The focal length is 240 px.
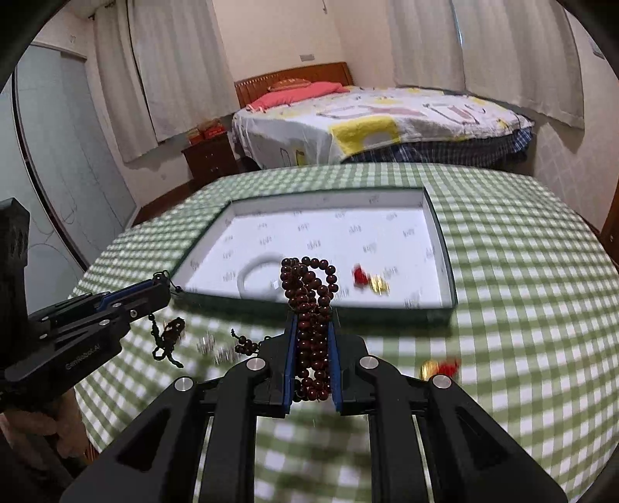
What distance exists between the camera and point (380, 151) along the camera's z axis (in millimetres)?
613

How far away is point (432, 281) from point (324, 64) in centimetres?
294.5

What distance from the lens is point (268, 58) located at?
1.862 m

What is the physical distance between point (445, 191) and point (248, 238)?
348 mm

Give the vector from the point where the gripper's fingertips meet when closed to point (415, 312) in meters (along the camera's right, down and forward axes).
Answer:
(0.082, 0.007, 0.047)

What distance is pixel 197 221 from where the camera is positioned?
1.503ft

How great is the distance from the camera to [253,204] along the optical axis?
398mm

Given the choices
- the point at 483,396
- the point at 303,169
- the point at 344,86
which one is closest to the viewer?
the point at 483,396

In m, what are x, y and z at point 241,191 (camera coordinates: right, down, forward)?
(-0.179, -0.172, 0.567)

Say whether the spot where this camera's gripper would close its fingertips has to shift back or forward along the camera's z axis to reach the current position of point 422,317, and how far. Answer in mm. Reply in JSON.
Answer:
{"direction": "forward", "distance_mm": 51}

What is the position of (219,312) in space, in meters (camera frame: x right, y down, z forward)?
(-0.109, 0.062, 0.257)

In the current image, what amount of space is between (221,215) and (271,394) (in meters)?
0.367

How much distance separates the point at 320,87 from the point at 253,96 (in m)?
0.718

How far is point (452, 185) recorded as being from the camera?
15.21 inches

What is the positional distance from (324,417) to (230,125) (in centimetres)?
261.7

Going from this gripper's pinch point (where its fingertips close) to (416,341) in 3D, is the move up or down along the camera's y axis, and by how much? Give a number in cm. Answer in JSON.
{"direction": "down", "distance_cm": 3.6}

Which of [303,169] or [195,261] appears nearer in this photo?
[195,261]

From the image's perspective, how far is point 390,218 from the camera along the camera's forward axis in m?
0.321

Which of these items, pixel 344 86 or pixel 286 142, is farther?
pixel 344 86

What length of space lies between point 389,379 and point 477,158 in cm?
112.0

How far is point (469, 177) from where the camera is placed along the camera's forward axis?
0.413 metres

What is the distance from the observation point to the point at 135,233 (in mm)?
500

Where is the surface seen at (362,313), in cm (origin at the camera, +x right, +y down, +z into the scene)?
(4.2, 4.6, 19.2)

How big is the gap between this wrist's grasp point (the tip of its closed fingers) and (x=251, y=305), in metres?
0.113

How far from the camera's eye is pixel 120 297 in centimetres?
13.0

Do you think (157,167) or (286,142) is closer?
(286,142)

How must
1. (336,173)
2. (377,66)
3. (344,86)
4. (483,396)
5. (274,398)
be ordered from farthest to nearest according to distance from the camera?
(344,86) > (377,66) > (336,173) > (483,396) > (274,398)
